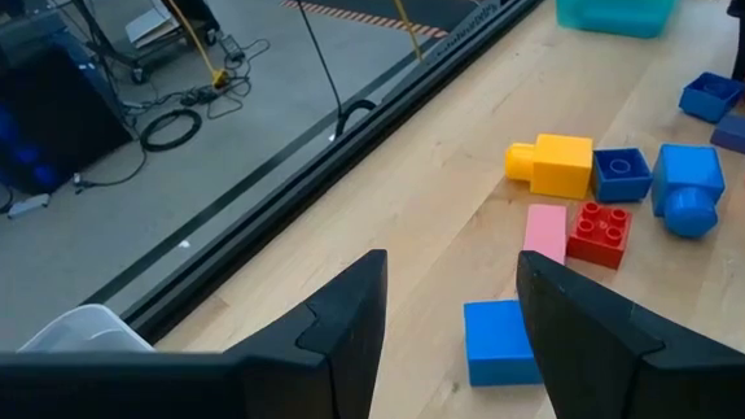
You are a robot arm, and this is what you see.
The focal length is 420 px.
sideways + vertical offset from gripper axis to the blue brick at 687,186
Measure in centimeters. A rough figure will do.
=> To line the gripper up with the blue brick at 687,186 in its own frame, it should move 16 centimeters to the right and 2 centimeters down.
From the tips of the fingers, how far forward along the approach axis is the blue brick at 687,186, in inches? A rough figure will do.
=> Estimated 6 inches.
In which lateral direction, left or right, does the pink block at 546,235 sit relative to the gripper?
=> Right, as far as I can tell.
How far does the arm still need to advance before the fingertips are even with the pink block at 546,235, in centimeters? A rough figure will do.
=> 14 centimeters in the pointing direction.
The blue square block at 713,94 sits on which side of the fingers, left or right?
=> Right.
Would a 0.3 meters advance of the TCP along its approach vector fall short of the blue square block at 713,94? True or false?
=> False
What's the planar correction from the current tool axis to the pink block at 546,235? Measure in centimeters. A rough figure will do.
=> The alignment correction needed for the pink block at 546,235 in the tool frame is 7 centimeters to the right and 5 centimeters down.
